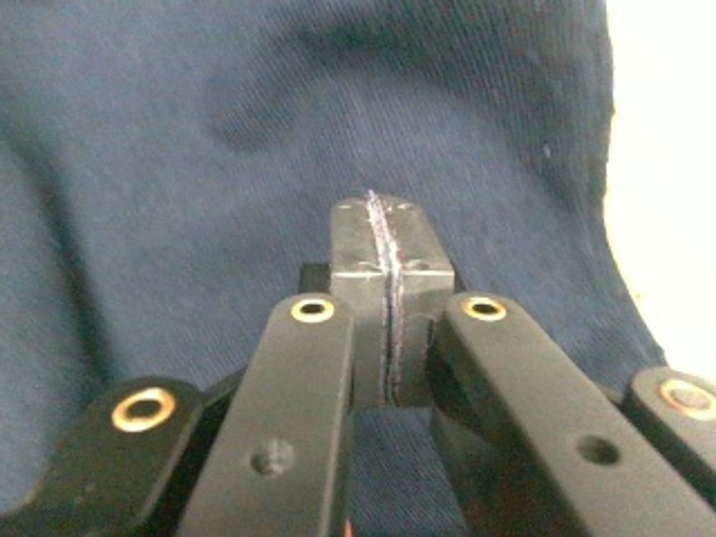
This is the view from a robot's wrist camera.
dist pixel 5,213 to pixel 692,256, in cm? Number only. 21.7
Can you tell if pixel 5,213 is more than 10cm away from the camera? (Y/N) Y.
the depth at pixel 444,323, in cm? Number only. 8.1
Roughly how far is pixel 679,180 from pixel 106,260 in the actual scene, in cm? Number only. 18.4
Please compute the straight-line distance between pixel 641,341 and pixel 312,124. Answer in cm. Number only. 12.0
Could you estimate how far pixel 692,256 is from the camera, in cm? Number only. 15.4
